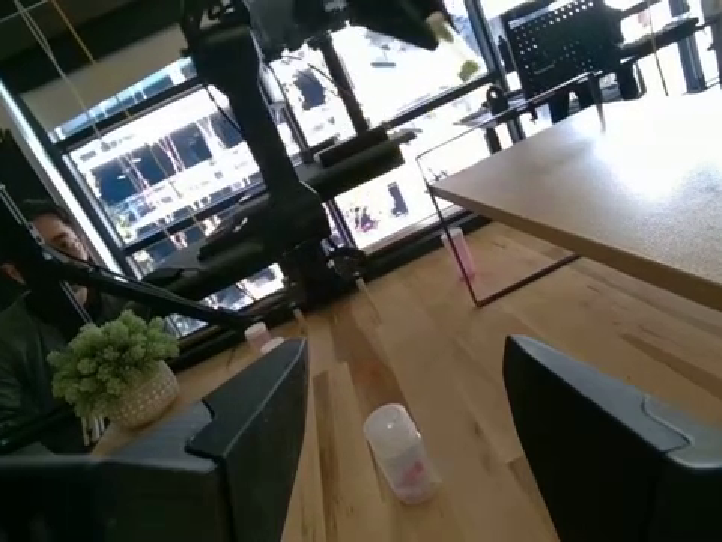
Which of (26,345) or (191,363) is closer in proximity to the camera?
(191,363)

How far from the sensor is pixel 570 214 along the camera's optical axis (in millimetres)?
268

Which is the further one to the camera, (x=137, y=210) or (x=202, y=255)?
(x=137, y=210)

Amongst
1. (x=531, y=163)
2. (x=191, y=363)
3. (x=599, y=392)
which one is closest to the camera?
(x=599, y=392)

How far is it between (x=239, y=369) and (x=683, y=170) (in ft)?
1.87

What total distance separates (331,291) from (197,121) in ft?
9.26

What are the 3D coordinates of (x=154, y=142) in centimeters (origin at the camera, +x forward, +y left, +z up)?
(319.1, 134.4, 83.7)

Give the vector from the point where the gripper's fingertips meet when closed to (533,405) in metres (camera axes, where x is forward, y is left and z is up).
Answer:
(-0.018, -0.020, -0.006)

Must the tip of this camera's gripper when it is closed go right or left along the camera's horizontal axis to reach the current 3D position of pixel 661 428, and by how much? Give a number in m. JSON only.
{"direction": "right", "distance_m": 0.028}

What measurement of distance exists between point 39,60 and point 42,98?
21.3 cm

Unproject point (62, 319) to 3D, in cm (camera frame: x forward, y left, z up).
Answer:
(71.8, 43.7, -7.2)

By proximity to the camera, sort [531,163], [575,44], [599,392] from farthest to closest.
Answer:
[575,44] > [531,163] > [599,392]

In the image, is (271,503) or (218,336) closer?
(271,503)

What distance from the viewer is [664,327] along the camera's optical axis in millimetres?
373

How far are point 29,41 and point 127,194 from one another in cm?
99.9

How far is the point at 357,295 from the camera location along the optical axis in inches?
28.81

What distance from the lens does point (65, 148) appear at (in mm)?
3109

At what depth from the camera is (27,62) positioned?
2910 mm

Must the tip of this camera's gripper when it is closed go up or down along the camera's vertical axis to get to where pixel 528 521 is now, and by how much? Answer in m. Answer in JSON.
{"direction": "down", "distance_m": 0.125}

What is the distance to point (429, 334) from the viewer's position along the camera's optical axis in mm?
530

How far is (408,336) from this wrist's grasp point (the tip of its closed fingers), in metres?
0.44

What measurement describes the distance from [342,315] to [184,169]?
292.1 cm

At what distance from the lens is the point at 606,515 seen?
0.227 ft

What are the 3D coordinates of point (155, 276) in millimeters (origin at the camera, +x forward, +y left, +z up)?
(1148, 480, -13)

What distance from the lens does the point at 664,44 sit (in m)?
2.44

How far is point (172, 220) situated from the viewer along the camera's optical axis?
3.34 meters

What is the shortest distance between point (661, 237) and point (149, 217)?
3509 millimetres
